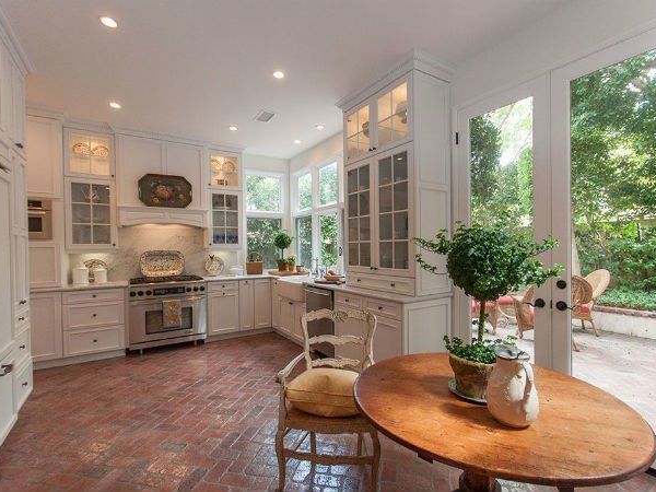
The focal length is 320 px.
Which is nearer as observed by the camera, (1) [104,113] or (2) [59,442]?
(2) [59,442]

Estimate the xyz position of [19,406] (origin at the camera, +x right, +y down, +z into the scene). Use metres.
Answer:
(-2.32, 1.20, 2.41)

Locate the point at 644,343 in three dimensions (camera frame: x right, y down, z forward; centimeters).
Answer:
(196, 61, 195)

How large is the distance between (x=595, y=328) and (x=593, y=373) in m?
0.30

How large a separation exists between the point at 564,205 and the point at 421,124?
1.30m

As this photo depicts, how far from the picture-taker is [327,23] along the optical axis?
2321mm

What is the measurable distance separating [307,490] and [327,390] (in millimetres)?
590

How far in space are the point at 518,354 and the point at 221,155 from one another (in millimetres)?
4973

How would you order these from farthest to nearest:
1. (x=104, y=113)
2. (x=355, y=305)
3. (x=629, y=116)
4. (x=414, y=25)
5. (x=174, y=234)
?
(x=174, y=234)
(x=104, y=113)
(x=355, y=305)
(x=414, y=25)
(x=629, y=116)

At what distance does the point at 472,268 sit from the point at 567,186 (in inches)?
60.9

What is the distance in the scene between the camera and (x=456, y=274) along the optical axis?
1.29m

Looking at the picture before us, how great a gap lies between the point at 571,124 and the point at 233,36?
255 cm

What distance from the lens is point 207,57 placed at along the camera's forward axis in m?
2.72

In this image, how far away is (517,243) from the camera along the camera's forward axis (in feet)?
4.08

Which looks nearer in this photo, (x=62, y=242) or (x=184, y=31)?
(x=184, y=31)

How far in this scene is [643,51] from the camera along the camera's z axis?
1868 mm

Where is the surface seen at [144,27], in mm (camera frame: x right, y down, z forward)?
(-1349, -1606, 2352)

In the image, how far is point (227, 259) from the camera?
5.33 metres

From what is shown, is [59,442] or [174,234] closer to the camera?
[59,442]

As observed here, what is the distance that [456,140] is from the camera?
295 cm

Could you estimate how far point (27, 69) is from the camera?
2.81m

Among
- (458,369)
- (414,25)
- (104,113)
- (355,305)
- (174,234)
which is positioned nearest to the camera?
(458,369)

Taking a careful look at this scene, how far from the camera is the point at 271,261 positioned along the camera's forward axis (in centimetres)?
587
